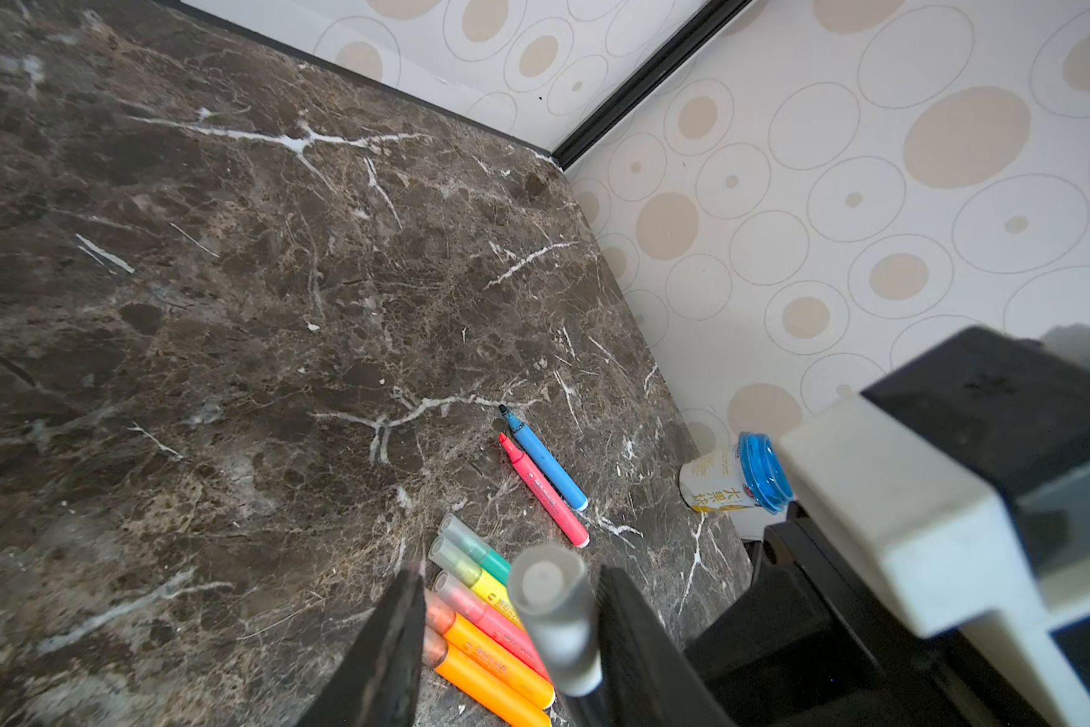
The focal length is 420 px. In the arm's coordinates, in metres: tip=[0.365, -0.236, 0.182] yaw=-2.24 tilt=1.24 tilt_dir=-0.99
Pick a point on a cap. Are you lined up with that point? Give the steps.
Cap: at (554, 620)
Spot straight below the gripper: (510, 591)
Offset right in the image ≈ -0.002 m
Offset up in the image ≈ -0.007 m
Image right, in the arm's axes = (cos(yaw), sin(yaw)) = (cos(-2.24), sin(-2.24)) = (-0.620, -0.784)
Image up, in the arm's axes = (-sin(yaw), cos(yaw)) = (0.784, -0.620)
Move = offset right · image right + offset up · image up = -0.002 · (-0.620, -0.784) + (-0.007) · (0.784, -0.620) = (-0.004, 0.006) m
Goal = tip + move = (0.365, -0.236) + (-0.004, 0.006) = (0.361, -0.230) m
Length of the move = √((-0.004)² + 0.006²) = 0.007 m
Lined up (within 0.02 m)? 0.007 < 0.02, so yes
